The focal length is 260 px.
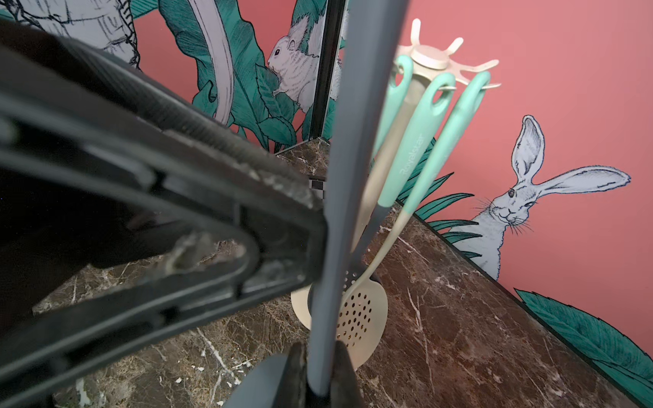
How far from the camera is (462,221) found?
620 mm

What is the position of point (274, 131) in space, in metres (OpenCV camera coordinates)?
(-0.151, -0.191, 0.728)

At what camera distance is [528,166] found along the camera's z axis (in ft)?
1.611

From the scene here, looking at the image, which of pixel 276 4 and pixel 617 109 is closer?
pixel 617 109

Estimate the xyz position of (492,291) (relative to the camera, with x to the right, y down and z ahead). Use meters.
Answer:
(0.354, 0.175, 0.568)

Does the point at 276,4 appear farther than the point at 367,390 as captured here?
Yes

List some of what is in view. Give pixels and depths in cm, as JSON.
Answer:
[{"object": "rack", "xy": [430, 56], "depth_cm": 17.7}, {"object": "skimmer handle", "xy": [447, 145], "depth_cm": 19.2}]

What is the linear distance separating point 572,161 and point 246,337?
60.5 cm

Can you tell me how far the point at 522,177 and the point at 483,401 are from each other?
37.3 centimetres

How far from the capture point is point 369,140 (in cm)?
4.3

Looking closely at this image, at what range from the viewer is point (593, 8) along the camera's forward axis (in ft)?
1.215

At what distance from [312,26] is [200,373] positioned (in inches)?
27.10

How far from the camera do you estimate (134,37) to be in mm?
383

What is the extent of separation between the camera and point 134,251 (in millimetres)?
88

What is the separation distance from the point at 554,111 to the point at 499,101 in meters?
0.080

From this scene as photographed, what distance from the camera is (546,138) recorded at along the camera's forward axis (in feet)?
1.505

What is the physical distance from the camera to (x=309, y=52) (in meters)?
0.652

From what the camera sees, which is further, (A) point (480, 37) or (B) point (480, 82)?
(A) point (480, 37)
